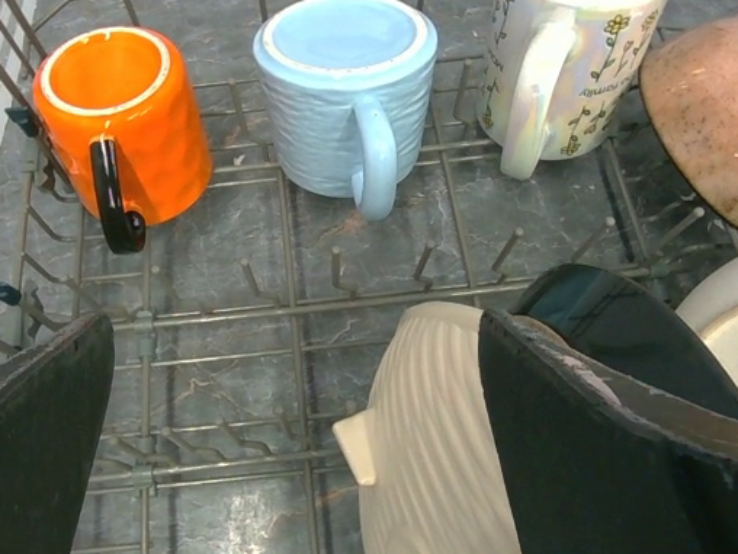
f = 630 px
hand lateral shift for the orange mug at 114,90: left by 101 mm
the orange mug at 114,90 z distance from camera: 347 mm
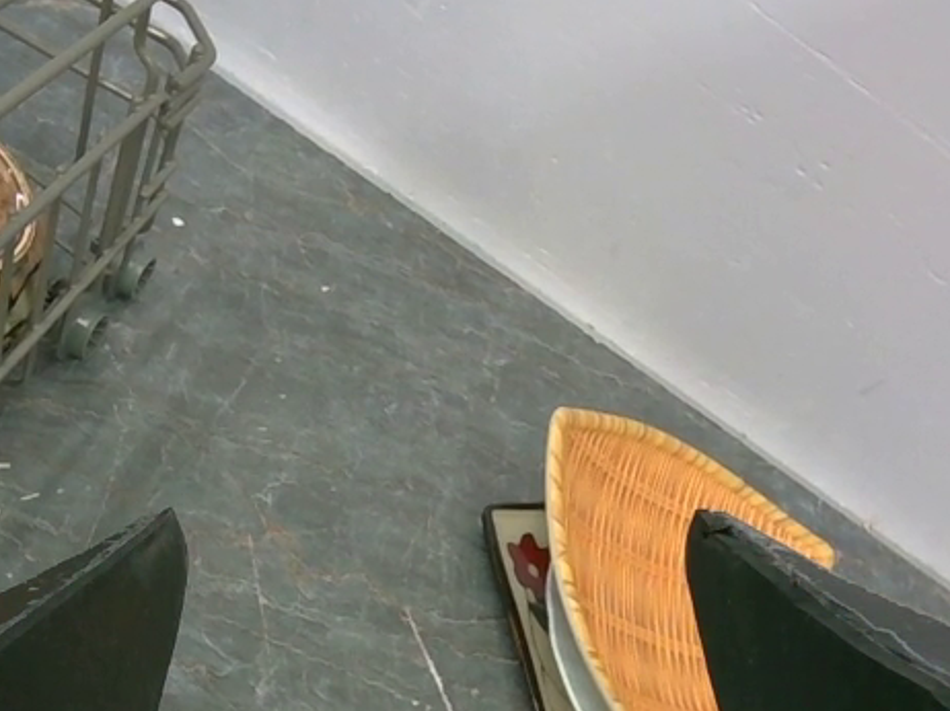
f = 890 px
hand lateral shift for the white plate at 591,703: right by 70 mm
the white plate at 591,703 z distance from camera: 411 mm
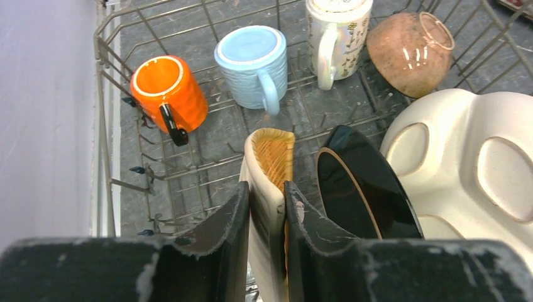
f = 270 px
hand lateral shift for the tan bowl at 410,41: right by 182 mm
the orange mug at 167,94 z distance from camera: 349 mm
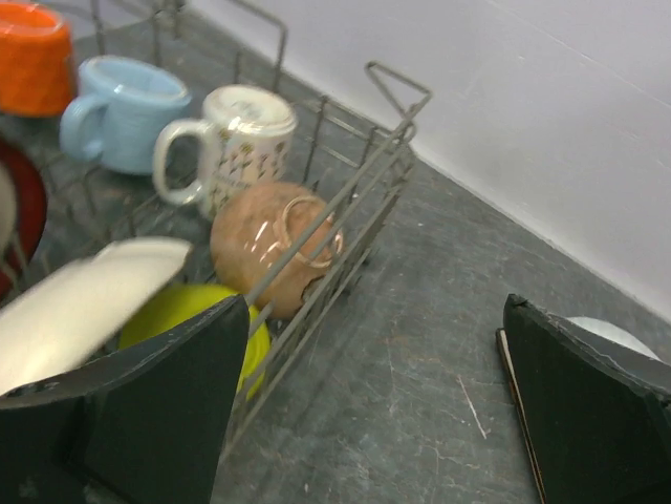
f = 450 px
hand lateral shift for the white plate at 41,336: left by 140 mm
the white plate at 41,336 z distance from camera: 188 mm
